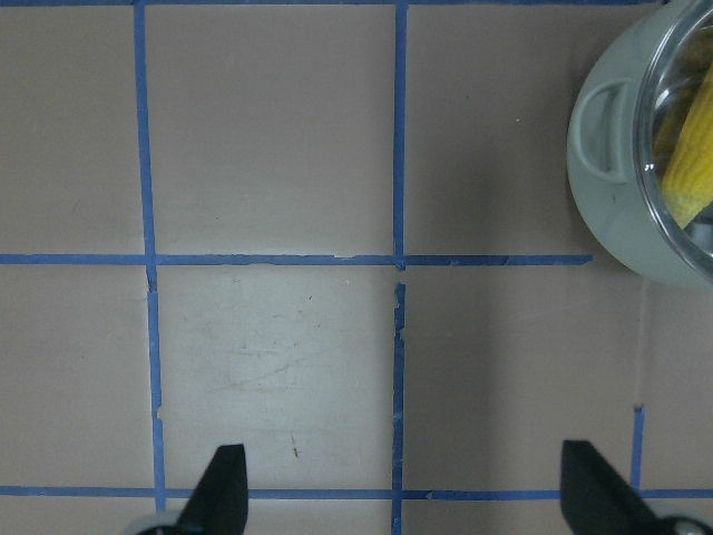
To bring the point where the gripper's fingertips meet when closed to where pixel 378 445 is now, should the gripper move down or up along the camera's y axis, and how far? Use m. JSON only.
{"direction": "down", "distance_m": 0.117}

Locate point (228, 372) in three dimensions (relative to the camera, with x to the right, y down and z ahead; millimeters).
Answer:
(-127, 101, 504)

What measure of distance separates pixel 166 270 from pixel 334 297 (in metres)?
0.162

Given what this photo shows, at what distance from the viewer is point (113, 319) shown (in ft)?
1.635

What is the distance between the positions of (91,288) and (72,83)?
190 mm

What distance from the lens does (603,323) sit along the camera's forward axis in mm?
500

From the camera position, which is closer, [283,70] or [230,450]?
[230,450]

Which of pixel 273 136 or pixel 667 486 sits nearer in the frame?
pixel 273 136

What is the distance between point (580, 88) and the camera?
1.548ft

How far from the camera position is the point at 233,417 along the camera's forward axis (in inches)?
20.07

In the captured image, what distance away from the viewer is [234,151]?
18.87 inches

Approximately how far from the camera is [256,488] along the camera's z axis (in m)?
0.519

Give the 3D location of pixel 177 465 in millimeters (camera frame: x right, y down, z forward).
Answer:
(-182, 196, 517)

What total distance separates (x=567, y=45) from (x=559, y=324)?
0.259 metres

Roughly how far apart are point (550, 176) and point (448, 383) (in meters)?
0.220

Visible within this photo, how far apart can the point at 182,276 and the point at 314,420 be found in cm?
19.0

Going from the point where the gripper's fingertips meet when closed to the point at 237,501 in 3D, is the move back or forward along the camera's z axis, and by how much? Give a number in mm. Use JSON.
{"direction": "back", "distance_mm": 24}

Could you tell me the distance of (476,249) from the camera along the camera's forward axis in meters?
0.491

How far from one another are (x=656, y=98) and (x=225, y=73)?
35.2 cm

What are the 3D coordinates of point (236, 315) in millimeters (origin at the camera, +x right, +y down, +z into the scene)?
(-118, 45, 497)

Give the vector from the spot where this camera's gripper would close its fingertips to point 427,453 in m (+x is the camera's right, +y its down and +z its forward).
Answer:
(0.055, 0.126, 0.355)

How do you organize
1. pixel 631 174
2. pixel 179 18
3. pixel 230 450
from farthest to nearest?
1. pixel 179 18
2. pixel 631 174
3. pixel 230 450

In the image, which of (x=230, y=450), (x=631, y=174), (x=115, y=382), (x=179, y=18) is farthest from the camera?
(x=115, y=382)

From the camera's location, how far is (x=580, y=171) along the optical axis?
1.384 feet

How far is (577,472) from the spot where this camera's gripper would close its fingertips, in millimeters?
52

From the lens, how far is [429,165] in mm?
481
